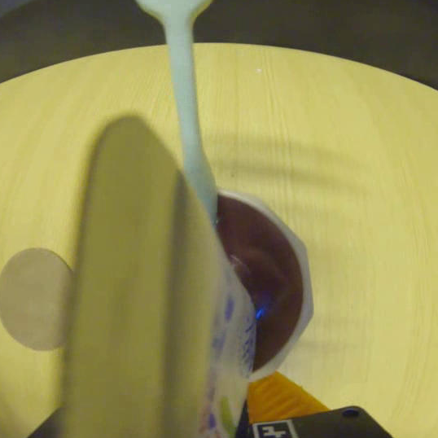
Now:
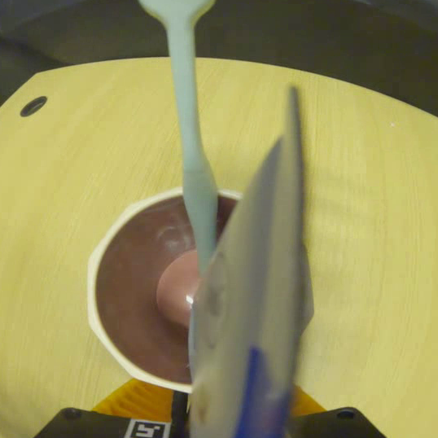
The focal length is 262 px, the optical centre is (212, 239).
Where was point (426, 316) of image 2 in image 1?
[365, 270]
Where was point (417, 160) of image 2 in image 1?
[329, 115]
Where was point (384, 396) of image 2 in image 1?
[339, 360]
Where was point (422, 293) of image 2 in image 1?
[354, 247]
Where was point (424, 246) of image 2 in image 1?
[347, 198]
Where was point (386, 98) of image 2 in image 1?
[292, 61]
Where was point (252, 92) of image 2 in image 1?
[150, 85]
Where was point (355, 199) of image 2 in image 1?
[257, 165]
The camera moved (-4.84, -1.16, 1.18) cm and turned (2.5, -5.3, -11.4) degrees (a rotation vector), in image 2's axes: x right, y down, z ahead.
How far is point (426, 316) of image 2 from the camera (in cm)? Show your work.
Same point in image 1: (365, 270)
Lens distortion: too large to triangulate
Depth by eye ~ 14.9 cm
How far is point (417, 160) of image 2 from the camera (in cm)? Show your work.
Same point in image 1: (329, 115)
Lens distortion: too large to triangulate
Depth by eye ~ 19.1 cm
